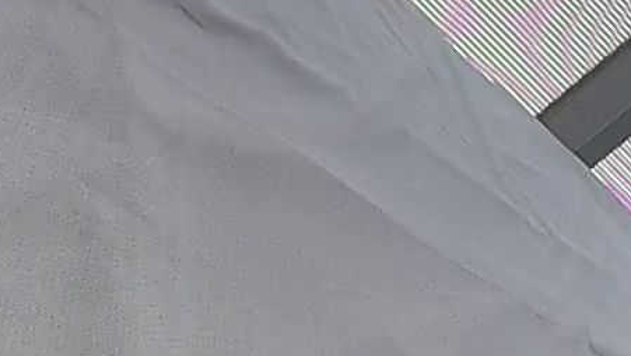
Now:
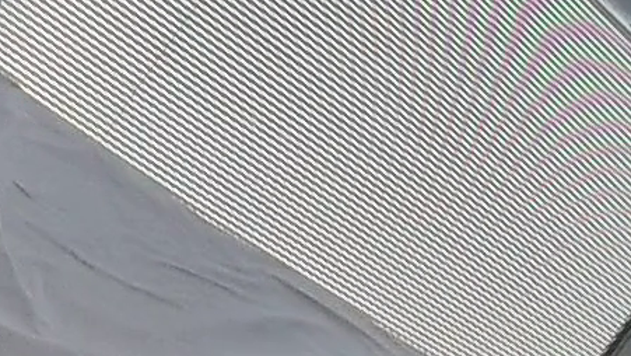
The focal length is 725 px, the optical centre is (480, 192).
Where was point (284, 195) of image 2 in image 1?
out of view
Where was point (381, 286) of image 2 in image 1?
out of view
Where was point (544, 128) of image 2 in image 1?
out of view
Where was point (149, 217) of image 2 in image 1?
out of view
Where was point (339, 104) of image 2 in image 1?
out of view
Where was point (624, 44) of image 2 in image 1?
out of view
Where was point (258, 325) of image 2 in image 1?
out of view
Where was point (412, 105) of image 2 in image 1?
out of view
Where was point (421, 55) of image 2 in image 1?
out of view
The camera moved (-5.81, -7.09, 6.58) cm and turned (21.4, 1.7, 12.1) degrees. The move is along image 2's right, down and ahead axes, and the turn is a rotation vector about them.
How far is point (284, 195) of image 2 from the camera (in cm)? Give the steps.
In image 1: out of view, so can't triangulate
Depth by eye ≈ 111.5 cm
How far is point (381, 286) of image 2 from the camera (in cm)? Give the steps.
In image 1: out of view, so can't triangulate
Depth by eye ≈ 122.6 cm
